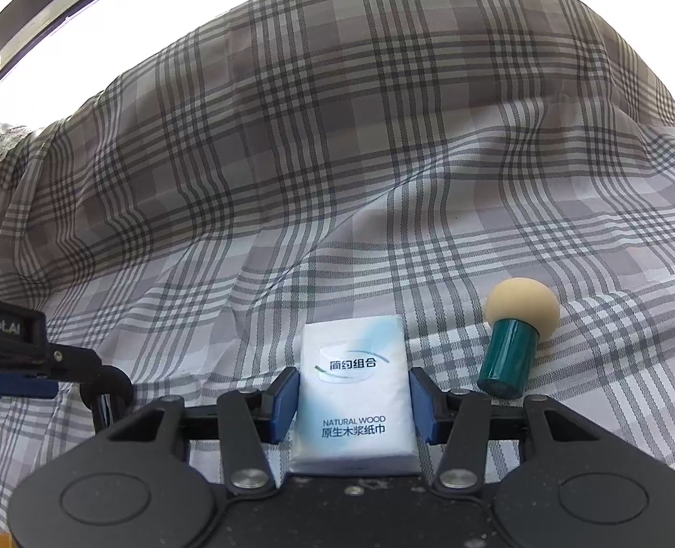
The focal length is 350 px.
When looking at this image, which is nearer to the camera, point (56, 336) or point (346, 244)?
point (346, 244)

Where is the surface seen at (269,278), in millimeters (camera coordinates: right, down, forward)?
(-50, 3, 260)

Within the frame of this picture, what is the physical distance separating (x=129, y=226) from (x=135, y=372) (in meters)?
0.174

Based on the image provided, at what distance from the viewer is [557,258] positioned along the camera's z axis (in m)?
0.205

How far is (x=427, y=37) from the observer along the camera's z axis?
238 mm

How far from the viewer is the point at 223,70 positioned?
26.3 centimetres

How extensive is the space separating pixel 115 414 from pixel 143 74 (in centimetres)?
29.8

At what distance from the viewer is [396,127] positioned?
0.899ft

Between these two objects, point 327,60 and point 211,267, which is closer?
point 327,60

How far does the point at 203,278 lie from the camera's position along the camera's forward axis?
281mm

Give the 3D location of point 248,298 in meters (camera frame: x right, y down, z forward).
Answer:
(-0.063, 0.017, 0.245)

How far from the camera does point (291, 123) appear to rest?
0.276 meters

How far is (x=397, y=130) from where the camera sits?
275 millimetres

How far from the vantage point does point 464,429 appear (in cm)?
7.1

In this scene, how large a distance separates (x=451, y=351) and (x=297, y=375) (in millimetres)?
86

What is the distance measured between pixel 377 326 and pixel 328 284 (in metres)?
0.090

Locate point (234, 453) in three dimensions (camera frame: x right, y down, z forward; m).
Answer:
(-0.021, 0.036, 0.063)

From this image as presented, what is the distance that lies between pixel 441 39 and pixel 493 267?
19.1cm

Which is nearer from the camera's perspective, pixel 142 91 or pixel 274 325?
pixel 274 325

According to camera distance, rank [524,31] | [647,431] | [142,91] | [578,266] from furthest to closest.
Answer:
[142,91]
[524,31]
[578,266]
[647,431]

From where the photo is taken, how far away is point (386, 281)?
22.9 cm

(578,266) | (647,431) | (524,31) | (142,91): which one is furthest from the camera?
(142,91)

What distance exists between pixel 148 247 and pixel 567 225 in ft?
1.265
